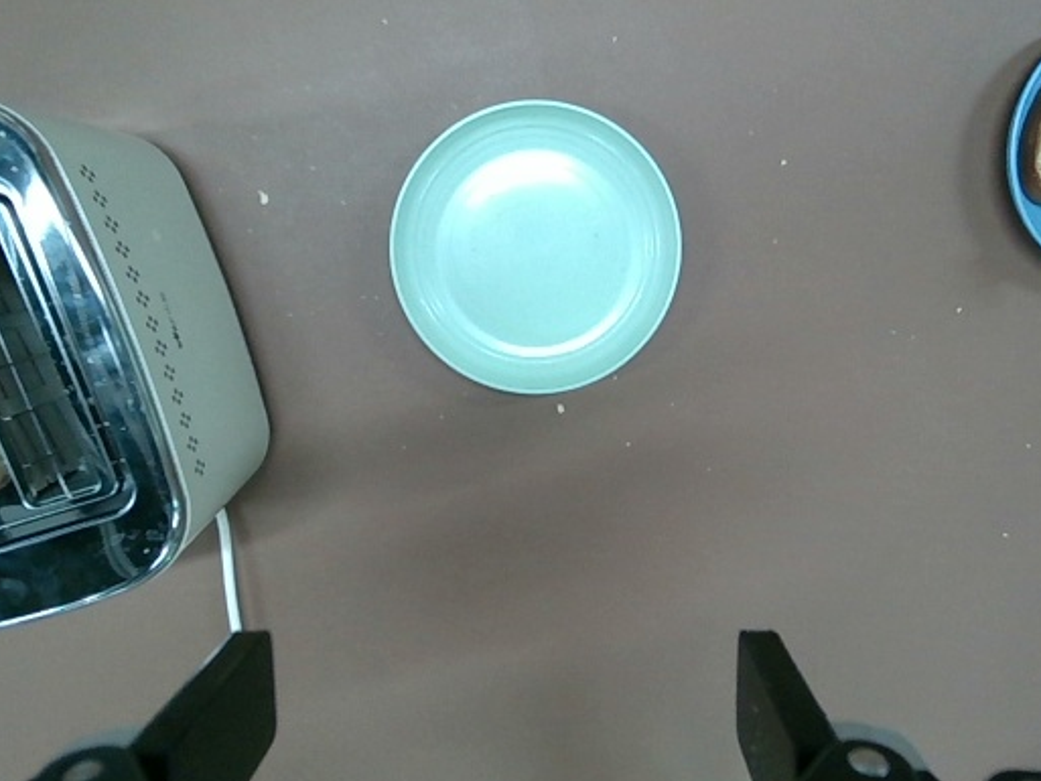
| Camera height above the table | 0.560 metres |
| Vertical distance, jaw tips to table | 0.408 metres |
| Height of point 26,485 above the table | 0.173 metres |
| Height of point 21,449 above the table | 0.166 metres |
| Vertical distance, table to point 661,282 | 0.019 metres |
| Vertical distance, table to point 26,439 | 0.162 metres |
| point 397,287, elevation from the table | 0.024 metres |
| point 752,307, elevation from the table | 0.000 metres |
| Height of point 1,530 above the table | 0.181 metres |
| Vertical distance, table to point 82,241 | 0.176 metres |
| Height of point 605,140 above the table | 0.019 metres |
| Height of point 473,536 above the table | 0.000 metres |
